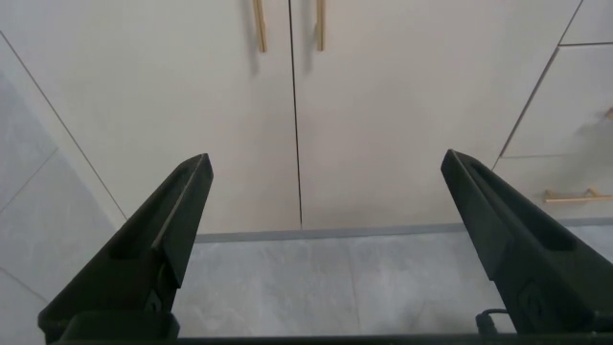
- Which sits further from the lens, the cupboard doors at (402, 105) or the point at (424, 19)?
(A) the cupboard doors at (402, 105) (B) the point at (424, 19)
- (A)
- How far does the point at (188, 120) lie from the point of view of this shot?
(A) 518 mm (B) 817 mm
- (A)
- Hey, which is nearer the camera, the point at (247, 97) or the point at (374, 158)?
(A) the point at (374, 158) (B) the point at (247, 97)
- (B)
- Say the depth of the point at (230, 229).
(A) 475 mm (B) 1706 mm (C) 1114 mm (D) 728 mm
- (D)
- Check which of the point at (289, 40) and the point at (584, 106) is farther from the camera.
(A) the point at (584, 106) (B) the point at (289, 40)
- (A)
